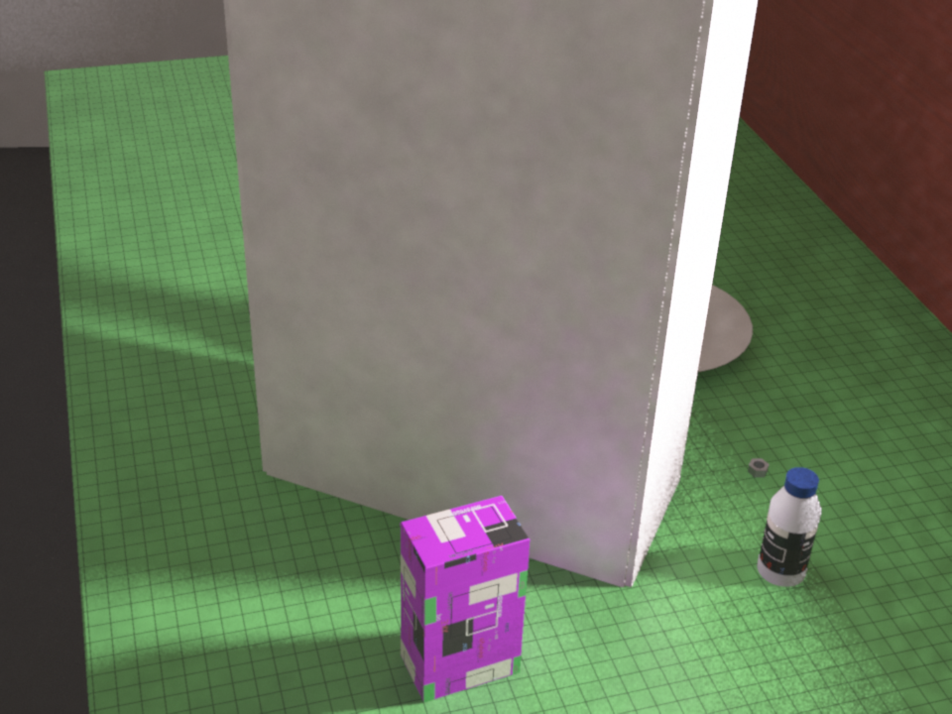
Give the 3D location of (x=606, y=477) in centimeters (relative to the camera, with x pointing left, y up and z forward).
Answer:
(-12.0, -11.1, 122.8)

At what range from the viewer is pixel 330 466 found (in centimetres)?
136.7

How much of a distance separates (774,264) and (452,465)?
0.682 meters

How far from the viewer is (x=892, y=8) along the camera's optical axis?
1.691m

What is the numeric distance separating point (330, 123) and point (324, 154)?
1.24 inches

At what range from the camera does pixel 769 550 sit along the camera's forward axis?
4.239 ft

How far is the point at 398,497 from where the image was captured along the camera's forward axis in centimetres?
135.3

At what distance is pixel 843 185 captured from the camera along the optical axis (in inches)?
73.38

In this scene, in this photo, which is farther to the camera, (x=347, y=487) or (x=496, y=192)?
(x=347, y=487)

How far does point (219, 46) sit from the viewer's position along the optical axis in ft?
12.279

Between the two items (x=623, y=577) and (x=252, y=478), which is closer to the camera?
(x=623, y=577)

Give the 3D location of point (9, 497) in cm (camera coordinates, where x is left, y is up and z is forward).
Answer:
(93.5, -28.1, 268.1)

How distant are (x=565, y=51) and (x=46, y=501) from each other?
6.478 ft

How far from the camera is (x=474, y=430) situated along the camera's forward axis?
1.261m

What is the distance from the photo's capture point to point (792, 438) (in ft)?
4.884

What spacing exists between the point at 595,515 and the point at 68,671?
140.7cm

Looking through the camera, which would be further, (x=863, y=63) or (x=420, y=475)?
(x=863, y=63)

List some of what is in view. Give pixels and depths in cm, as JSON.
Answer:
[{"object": "box", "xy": [462, 597], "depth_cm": 111.7}, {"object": "bottle", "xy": [790, 530], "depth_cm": 126.2}]
